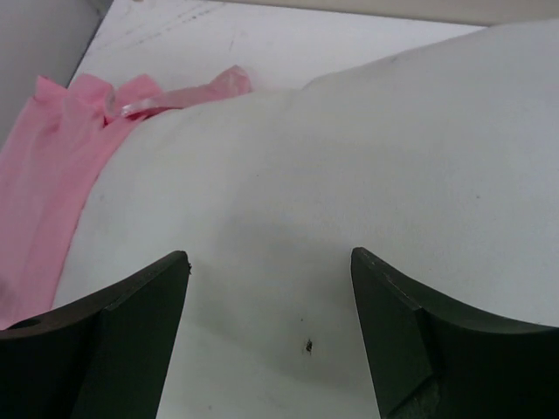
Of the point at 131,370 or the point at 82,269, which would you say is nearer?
the point at 131,370

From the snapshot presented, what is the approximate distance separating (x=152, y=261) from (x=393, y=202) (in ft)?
0.43

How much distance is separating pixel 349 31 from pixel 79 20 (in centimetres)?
54.4

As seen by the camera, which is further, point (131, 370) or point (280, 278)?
point (280, 278)

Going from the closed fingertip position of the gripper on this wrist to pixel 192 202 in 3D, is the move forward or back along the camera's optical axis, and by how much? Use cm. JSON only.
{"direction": "forward", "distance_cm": 4.3}

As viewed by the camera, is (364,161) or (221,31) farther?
(221,31)

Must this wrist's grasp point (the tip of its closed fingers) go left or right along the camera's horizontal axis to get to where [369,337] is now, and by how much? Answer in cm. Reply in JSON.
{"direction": "right", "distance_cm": 3.7}

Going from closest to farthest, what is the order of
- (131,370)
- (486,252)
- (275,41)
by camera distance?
(131,370) → (486,252) → (275,41)

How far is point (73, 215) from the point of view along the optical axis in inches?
8.98

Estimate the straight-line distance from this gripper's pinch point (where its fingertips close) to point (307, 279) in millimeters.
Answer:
22

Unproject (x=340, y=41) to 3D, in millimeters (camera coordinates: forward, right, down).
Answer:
(403, 69, -200)

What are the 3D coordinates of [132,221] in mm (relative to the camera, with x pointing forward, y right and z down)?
(206, -89, 6)

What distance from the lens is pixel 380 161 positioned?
0.17m

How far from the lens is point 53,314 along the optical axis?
0.273 ft

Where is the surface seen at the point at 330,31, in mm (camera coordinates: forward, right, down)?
(411, 59, -216)

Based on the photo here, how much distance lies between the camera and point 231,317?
16.6 cm

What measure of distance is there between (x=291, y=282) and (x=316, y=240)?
2.3cm

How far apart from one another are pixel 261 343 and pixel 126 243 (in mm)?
103

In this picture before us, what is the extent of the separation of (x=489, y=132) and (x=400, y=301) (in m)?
0.11

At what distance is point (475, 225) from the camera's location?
14.4cm

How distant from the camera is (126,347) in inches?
3.55

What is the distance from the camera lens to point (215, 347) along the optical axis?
0.17 meters

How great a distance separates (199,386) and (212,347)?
21 millimetres

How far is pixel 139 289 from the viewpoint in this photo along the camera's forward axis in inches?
3.93

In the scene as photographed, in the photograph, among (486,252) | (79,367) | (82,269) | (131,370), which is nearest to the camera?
(79,367)

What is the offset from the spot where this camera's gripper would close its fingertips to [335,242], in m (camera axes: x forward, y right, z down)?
(0.008, 0.030, -0.005)

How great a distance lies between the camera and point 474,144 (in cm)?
15.8
